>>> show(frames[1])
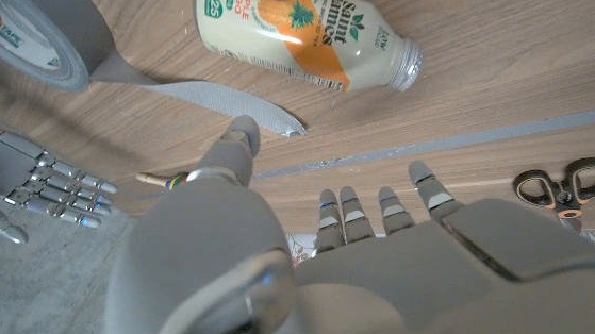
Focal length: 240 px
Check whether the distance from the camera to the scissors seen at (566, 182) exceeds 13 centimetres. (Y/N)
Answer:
Y
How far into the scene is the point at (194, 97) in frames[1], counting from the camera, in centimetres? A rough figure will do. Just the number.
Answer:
35
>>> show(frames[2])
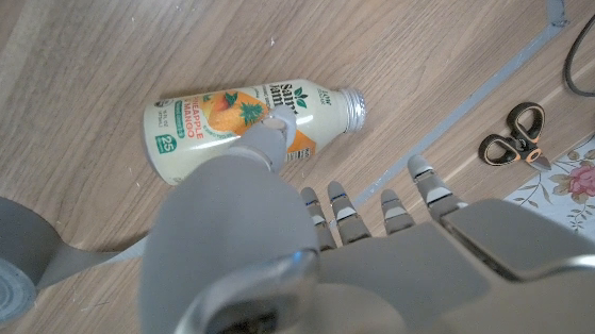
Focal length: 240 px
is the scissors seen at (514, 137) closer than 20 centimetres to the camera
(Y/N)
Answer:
N
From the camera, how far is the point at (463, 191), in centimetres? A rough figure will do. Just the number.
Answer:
42
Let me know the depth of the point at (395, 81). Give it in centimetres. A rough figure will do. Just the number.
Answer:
26
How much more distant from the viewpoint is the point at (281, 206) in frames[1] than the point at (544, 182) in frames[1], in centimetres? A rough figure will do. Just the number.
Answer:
26
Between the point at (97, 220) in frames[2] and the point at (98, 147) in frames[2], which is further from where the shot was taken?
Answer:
point at (97, 220) in frames[2]
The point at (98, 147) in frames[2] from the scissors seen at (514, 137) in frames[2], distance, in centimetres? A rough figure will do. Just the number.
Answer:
55
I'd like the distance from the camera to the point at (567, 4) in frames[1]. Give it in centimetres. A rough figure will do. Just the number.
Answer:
18
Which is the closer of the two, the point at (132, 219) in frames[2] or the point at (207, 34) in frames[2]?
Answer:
point at (207, 34) in frames[2]
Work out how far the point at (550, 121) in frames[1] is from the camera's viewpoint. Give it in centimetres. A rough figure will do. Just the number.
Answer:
25
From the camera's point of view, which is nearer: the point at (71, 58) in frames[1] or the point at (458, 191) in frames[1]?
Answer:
point at (71, 58) in frames[1]
